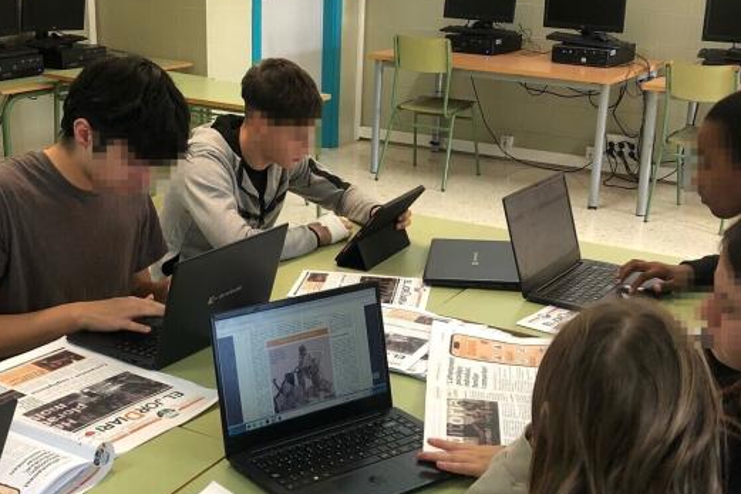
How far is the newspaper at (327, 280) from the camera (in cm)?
235.4
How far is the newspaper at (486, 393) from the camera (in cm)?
185.4
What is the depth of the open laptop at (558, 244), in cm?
238.3
